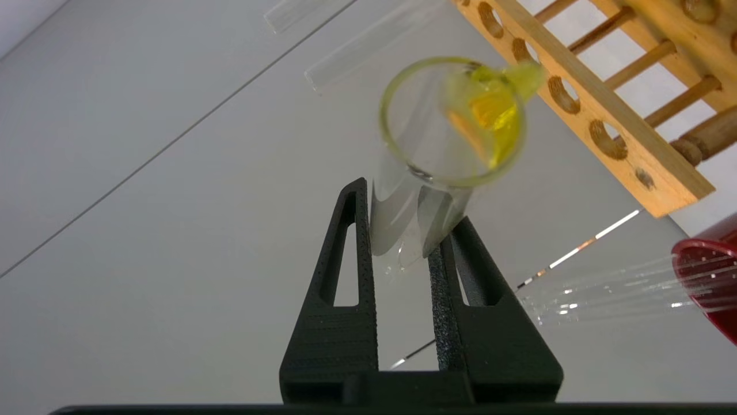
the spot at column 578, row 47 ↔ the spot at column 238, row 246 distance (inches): 15.6
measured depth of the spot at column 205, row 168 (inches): 19.2
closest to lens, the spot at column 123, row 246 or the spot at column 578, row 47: spot at column 578, row 47
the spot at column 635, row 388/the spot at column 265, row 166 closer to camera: spot at column 635, row 388
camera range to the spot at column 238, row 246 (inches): 17.9
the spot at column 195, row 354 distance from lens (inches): 17.4
